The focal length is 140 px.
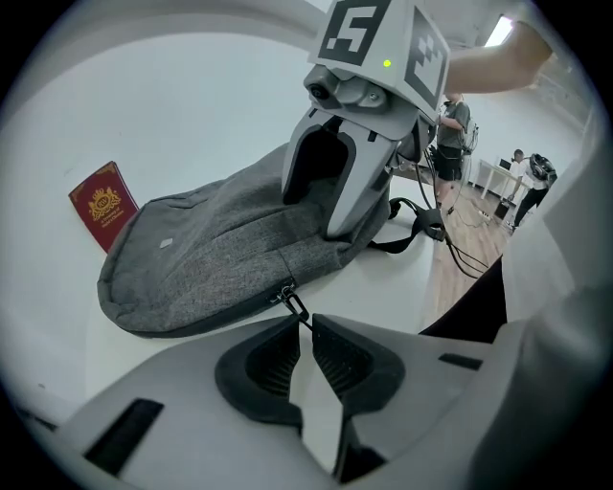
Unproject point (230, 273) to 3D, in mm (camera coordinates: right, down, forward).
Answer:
(-61, 23, 108)

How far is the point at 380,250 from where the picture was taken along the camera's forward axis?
0.161 metres

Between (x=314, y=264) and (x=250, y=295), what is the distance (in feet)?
0.185

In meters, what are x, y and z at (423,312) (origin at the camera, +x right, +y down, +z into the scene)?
(0.107, 0.062, 0.103)

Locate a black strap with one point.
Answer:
[417, 230]

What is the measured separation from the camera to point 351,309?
11.4 cm

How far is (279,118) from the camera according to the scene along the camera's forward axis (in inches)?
19.68

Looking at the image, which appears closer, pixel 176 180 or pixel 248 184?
pixel 248 184

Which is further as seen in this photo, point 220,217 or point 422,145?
point 220,217

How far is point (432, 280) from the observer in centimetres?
12.4

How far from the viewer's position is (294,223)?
0.145 m

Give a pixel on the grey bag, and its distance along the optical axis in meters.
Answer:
(211, 250), 0.118 meters

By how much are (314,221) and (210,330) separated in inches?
5.68

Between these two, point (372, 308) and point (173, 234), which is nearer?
point (372, 308)

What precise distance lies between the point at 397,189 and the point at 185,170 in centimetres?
59.9

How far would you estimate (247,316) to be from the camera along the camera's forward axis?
4.24 inches

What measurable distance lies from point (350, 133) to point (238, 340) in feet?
0.512

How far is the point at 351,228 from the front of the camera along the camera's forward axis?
12.7 centimetres

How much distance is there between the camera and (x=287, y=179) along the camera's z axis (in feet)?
0.513
